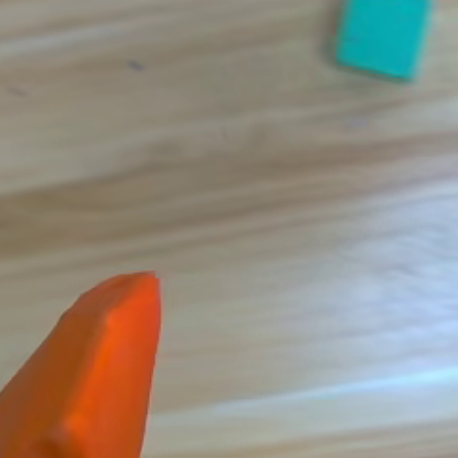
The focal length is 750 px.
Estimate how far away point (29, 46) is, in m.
0.398
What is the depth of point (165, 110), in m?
0.402
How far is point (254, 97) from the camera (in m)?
0.400
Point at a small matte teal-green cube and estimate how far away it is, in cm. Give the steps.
Pixel: (385, 25)
Endpoints: (344, 19), (424, 39)
Span in pixels = sqrt((424 - 344)^2 + (39 - 19)^2) = 82 px
Actual span: about 4.0 cm
Distance = focal length * actual span / span in pixels = 750 * 4.0 / 82 = 36.6 cm
